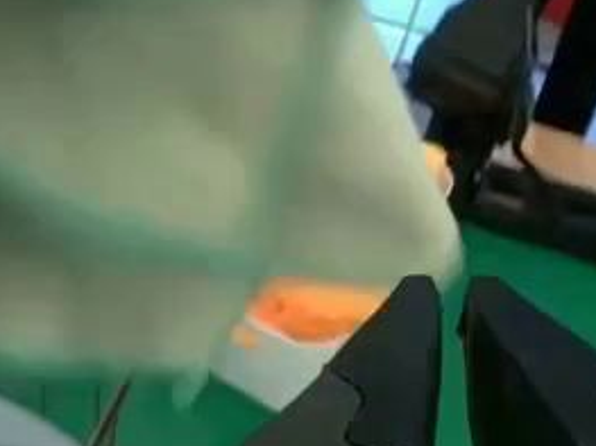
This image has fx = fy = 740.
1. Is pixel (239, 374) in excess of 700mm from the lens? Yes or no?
No.
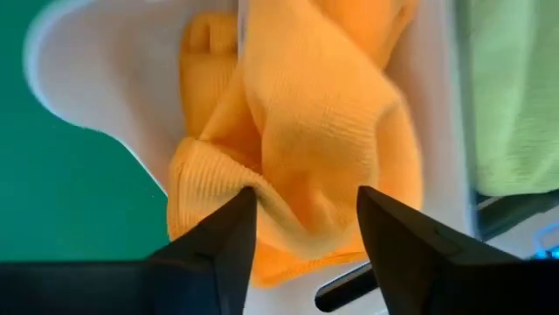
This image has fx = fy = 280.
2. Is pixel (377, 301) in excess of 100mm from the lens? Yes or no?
Yes.
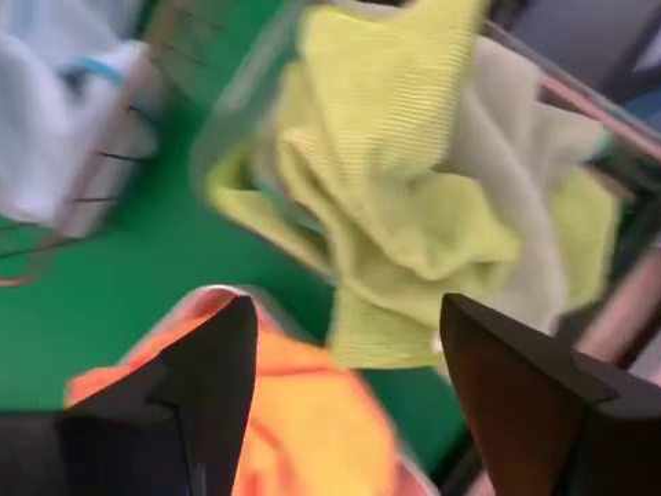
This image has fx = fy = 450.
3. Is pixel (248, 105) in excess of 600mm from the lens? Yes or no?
No.
